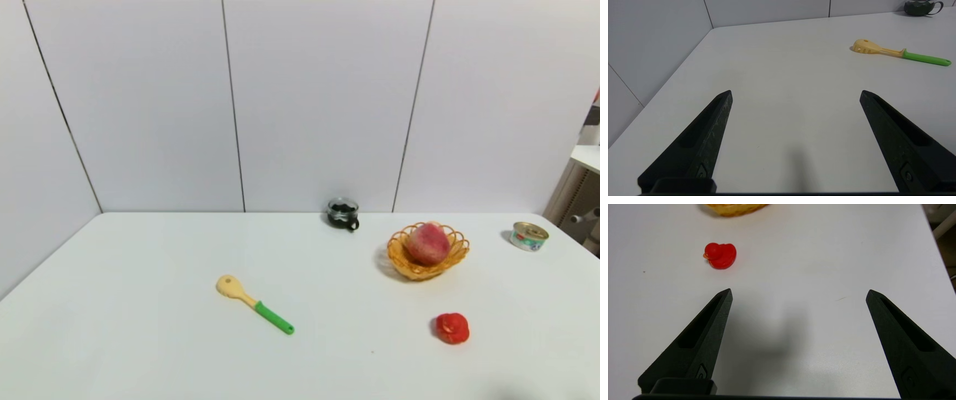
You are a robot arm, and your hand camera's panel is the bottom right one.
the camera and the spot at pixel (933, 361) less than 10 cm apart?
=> Yes.
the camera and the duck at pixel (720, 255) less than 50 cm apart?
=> Yes.
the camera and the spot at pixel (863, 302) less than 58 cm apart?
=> Yes.
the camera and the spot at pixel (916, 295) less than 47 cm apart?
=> Yes.
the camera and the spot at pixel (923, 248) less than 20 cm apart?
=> No.
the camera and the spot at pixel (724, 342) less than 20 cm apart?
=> No.
